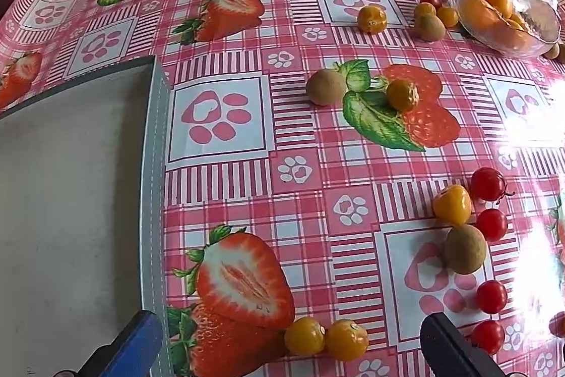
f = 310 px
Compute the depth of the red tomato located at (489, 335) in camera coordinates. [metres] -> 0.138
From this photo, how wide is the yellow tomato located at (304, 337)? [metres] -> 0.020
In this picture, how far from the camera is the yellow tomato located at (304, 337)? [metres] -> 0.143
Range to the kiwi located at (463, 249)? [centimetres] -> 14.6
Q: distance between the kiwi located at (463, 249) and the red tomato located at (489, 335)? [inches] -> 2.0
